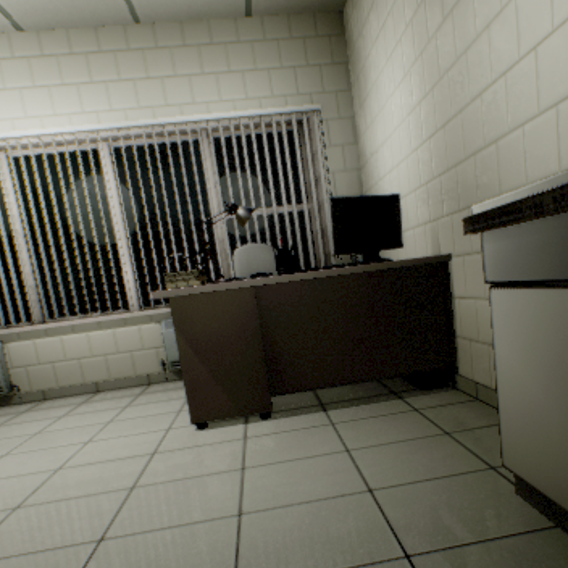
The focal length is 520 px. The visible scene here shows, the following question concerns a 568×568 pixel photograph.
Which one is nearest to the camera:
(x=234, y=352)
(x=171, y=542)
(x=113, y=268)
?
(x=171, y=542)

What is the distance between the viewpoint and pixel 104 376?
5.26 meters

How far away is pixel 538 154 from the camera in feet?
7.02

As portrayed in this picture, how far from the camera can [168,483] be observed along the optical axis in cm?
230

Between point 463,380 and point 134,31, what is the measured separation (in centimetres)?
437

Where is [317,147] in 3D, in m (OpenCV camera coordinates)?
(0.35, -1.27, 5.32)

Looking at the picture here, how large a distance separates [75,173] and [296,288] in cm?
322

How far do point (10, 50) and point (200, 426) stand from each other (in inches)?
159

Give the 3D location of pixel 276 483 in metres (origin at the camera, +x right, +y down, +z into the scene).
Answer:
(-0.03, 0.85, 2.09)

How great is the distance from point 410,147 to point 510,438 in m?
2.63

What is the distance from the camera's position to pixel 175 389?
4766mm

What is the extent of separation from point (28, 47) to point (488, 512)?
18.0ft

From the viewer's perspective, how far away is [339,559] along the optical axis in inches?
55.5

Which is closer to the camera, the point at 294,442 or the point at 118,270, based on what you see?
the point at 294,442

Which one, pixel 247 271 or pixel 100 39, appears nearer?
pixel 247 271

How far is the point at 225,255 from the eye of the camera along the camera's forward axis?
17.8 feet

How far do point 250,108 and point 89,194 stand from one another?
177cm

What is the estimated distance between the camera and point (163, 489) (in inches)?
87.5

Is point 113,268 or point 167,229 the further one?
point 167,229

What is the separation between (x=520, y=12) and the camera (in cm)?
222

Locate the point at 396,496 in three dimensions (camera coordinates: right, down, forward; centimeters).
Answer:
(41, 79, 177)

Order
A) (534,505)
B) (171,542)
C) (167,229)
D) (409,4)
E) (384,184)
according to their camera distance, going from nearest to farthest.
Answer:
(534,505) → (171,542) → (409,4) → (384,184) → (167,229)

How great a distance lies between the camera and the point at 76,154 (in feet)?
17.9
